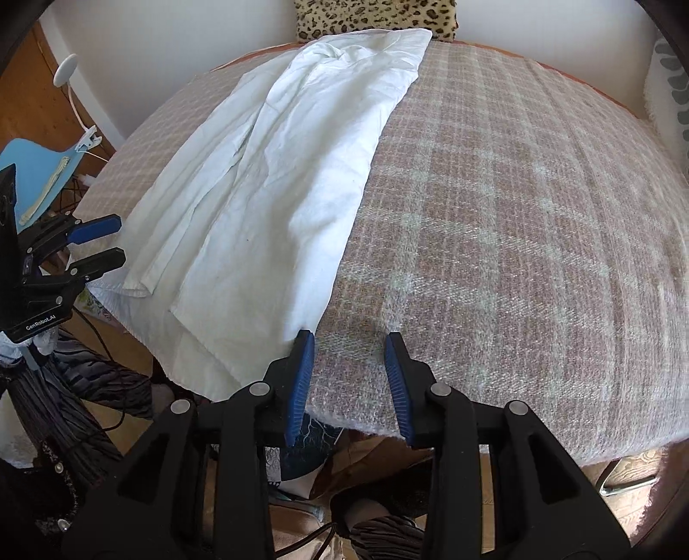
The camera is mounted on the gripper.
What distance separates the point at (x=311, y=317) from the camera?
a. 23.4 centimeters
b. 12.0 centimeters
b
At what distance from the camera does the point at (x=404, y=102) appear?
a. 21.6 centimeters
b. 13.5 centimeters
a
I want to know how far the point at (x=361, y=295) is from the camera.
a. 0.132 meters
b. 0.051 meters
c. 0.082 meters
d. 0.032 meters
a
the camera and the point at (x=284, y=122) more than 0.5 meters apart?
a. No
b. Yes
a
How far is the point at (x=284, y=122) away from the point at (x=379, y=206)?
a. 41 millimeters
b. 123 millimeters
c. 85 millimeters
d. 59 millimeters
b
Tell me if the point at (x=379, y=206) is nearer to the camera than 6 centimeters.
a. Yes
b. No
b
